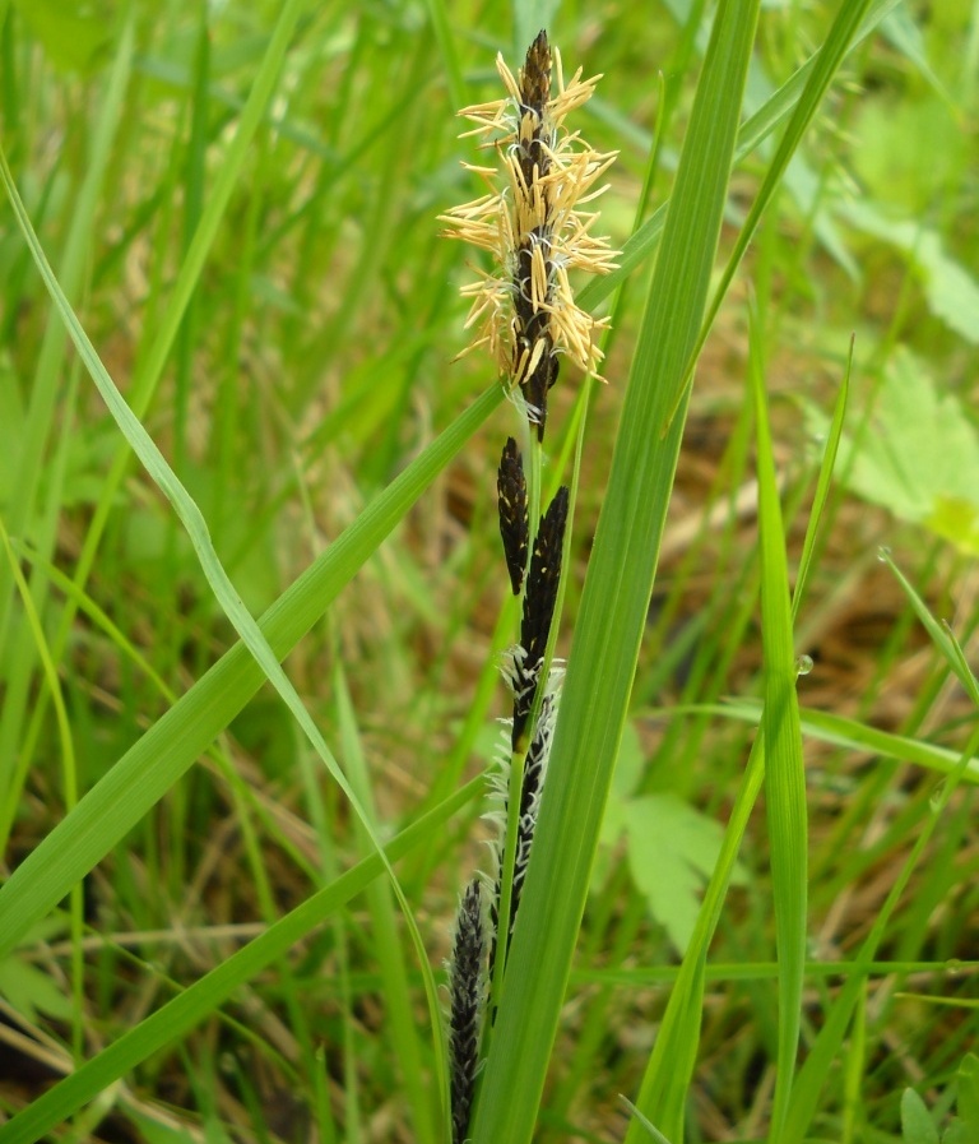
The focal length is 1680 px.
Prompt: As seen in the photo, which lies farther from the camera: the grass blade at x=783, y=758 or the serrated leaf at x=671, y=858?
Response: the serrated leaf

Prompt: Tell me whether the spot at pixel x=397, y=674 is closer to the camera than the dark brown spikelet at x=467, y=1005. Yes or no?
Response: no

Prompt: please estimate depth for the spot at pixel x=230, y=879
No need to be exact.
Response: approx. 27 centimetres

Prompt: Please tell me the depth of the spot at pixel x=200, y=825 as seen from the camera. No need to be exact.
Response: approx. 27 centimetres

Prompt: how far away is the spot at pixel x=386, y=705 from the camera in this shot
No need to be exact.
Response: approx. 31 centimetres

